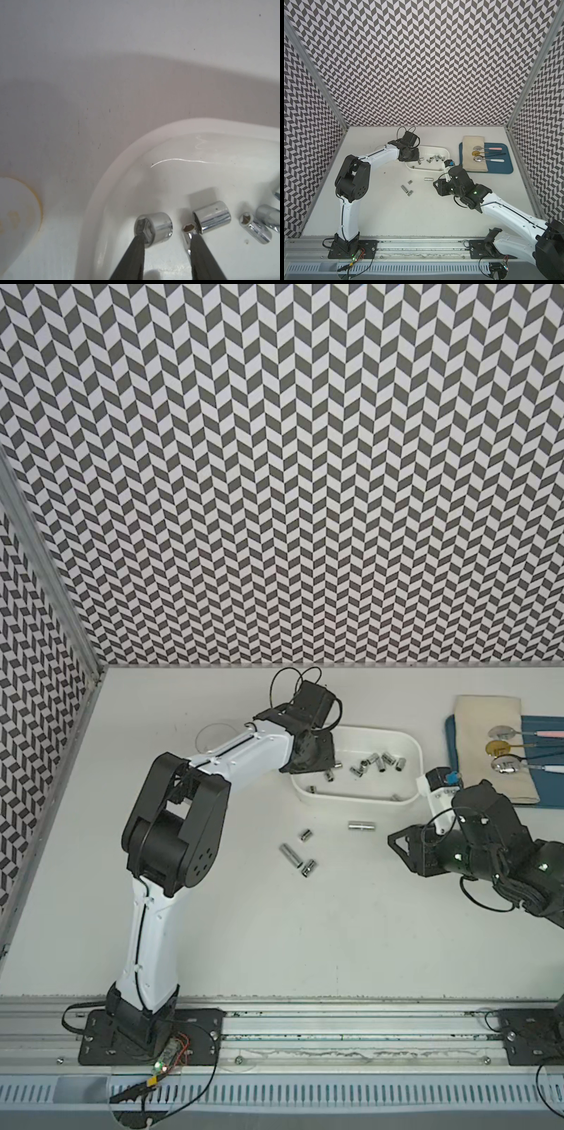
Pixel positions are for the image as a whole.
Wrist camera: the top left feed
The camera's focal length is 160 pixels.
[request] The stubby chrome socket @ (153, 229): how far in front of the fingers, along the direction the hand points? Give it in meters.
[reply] 0.011m
